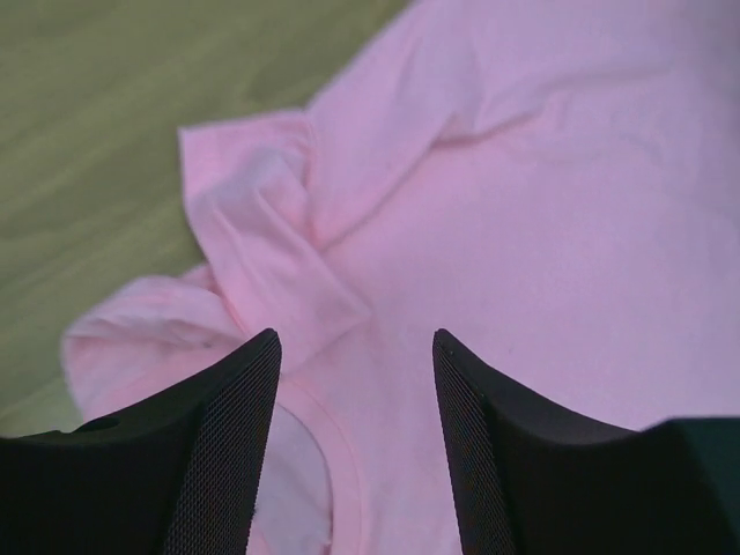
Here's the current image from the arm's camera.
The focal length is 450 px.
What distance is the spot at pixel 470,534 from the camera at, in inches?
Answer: 3.8
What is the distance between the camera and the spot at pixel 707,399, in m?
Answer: 0.335
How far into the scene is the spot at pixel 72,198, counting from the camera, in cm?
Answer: 26.4
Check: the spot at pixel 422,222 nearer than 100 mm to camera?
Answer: No
